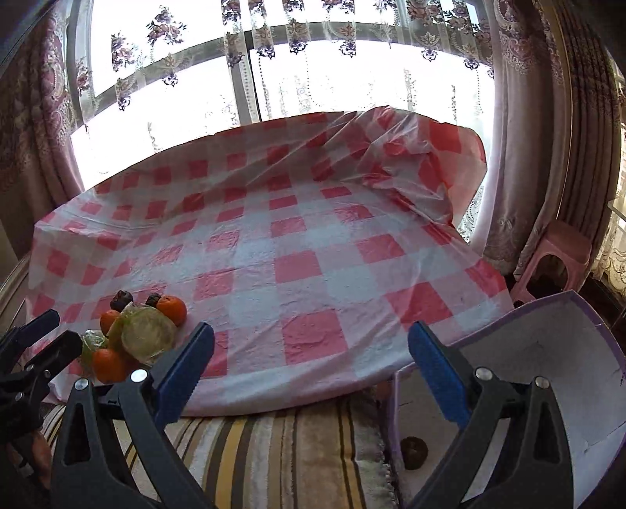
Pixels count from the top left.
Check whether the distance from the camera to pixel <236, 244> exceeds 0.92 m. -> no
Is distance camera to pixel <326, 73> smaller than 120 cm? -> yes
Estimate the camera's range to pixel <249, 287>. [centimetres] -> about 28 cm
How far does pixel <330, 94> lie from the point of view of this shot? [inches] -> about 24 in
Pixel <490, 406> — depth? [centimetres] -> about 5 cm
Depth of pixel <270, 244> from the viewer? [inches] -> about 14 in
